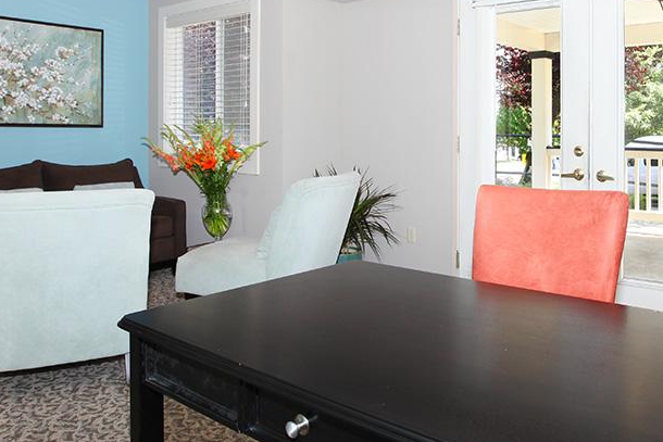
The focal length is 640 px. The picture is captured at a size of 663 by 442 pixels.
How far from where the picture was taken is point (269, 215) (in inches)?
198

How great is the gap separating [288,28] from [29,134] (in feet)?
7.54

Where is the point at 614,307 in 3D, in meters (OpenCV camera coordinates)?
(0.66, 0.20, 1.45)

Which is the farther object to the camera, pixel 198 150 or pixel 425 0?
pixel 425 0

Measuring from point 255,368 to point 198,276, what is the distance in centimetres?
256

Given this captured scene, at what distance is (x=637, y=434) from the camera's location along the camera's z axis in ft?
2.81

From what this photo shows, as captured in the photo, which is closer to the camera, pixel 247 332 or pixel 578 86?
pixel 247 332

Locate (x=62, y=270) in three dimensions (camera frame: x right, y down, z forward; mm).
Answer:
(-1090, 188, 2913)

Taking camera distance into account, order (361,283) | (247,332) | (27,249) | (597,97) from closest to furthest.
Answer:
1. (247,332)
2. (361,283)
3. (27,249)
4. (597,97)

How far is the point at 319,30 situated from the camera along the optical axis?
488 cm

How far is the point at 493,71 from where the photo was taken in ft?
13.5

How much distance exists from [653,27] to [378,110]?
211 centimetres

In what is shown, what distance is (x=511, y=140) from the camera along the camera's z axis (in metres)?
4.09

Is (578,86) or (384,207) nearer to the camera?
(578,86)

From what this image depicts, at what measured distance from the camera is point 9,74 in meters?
5.30

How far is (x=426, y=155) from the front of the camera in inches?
179

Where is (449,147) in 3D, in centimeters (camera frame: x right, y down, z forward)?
(83, -52, 438)

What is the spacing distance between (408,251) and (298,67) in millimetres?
1593

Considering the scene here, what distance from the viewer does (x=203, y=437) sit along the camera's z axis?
8.96 ft

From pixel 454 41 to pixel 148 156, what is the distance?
10.5 feet

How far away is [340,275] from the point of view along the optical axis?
73.7 inches

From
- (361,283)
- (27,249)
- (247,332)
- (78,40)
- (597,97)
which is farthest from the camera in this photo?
(78,40)

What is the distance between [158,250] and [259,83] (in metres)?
1.49
